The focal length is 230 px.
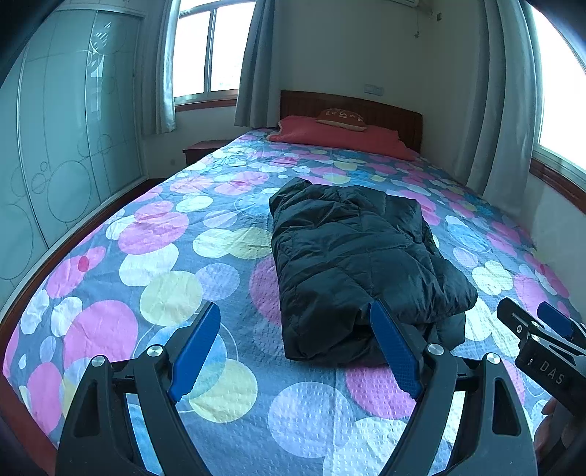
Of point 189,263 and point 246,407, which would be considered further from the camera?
point 189,263

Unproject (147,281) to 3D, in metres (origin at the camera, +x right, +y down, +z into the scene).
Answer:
(-0.233, 0.057, 0.294)

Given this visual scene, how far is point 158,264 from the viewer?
1.075 ft

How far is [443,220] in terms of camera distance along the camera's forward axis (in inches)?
22.28

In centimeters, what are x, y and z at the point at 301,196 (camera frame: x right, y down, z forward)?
(1.2, -8.7, 39.7)

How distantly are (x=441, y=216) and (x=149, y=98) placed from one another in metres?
2.401

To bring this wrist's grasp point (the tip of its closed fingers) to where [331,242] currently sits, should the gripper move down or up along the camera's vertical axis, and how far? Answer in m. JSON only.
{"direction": "up", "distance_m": 0.038}

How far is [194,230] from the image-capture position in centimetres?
42.1

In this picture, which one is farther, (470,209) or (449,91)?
(449,91)

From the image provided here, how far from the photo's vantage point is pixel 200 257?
0.355 m

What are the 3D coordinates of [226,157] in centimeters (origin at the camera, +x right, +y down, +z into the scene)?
(-31.0, -39.7, 92.5)

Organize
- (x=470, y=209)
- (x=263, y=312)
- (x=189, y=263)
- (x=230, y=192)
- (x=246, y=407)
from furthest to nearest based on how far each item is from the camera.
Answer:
(x=470, y=209) > (x=230, y=192) > (x=189, y=263) > (x=263, y=312) > (x=246, y=407)

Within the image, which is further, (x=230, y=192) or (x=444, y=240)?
(x=230, y=192)

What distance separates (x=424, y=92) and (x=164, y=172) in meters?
2.597

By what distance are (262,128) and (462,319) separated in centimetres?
173.7

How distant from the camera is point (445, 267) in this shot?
227 mm

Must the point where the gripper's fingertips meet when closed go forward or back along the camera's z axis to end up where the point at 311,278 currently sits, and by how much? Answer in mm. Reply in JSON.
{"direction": "forward", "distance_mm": 106}

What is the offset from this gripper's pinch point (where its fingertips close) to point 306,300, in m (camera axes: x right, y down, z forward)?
(0.012, 0.021, 0.090)

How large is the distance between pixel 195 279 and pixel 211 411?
0.199 metres

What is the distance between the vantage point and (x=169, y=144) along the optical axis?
1.766 m

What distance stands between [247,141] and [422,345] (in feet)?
4.573

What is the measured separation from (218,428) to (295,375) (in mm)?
103

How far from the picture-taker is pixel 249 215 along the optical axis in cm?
49.0

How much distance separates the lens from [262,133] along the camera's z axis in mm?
1446

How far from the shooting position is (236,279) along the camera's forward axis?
0.327m

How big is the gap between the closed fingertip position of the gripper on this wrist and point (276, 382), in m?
0.137

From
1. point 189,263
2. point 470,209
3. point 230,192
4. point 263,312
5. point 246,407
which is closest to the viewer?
point 246,407
